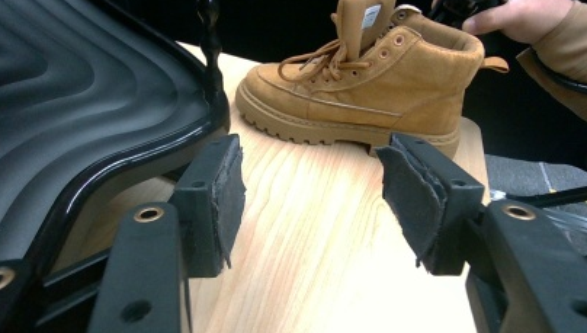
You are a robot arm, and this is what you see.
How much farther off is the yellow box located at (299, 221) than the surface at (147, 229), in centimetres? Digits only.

No yellow box in view.

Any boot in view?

Yes.

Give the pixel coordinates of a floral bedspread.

Not visible.

